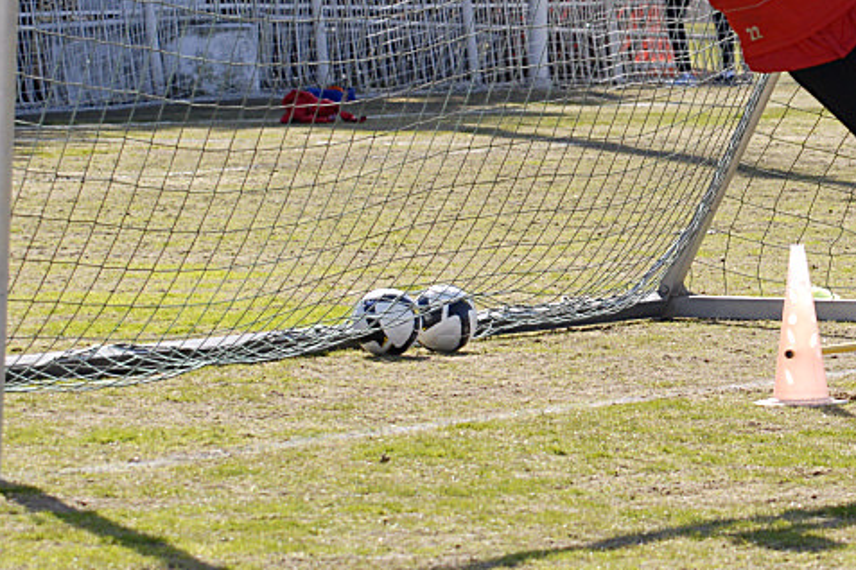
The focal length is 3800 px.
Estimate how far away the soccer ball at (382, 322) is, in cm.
1496.1
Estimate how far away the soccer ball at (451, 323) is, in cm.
1508.6
